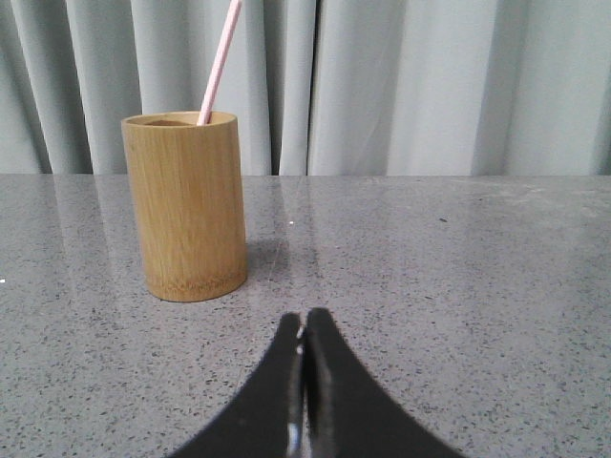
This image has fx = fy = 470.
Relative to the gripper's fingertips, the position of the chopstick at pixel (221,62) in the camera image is higher.
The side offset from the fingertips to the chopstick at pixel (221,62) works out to 6.9 cm to the left.
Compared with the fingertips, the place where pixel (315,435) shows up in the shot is lower.
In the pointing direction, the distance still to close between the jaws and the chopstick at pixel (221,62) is 29.3 cm.
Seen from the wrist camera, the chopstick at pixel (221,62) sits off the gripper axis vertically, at 5.5 cm up.
